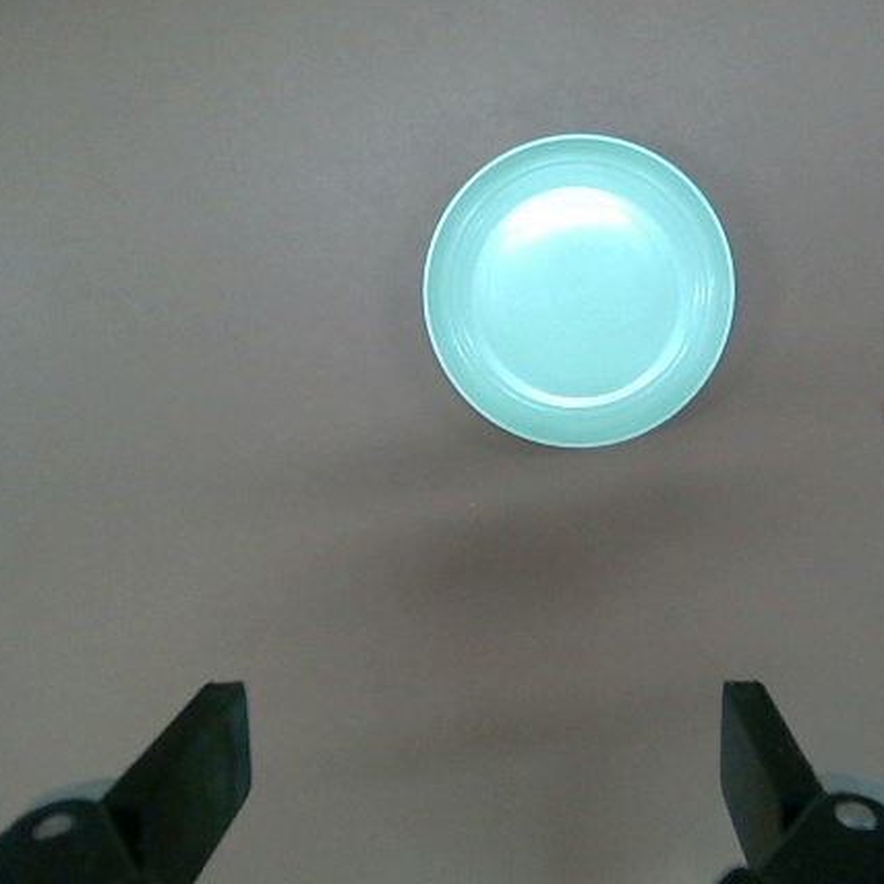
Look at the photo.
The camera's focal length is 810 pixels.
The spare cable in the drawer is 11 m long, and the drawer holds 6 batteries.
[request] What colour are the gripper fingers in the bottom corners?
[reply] Black
[request] Suppose you drive the end effector forward by 30 in. Would you still come up short of the green plate located at x=576, y=290?
[reply] Nope
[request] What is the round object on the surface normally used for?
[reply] Serving food
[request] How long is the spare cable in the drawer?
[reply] 11 m
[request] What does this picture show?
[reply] A pale mint-green plate rests on a plain greyish-brown surface, with two dark gripper fingers visible at the bottom corners.
[request] How far does the green plate located at x=576, y=290 sit to either side of the jaws?
[reply] 1.4 in right
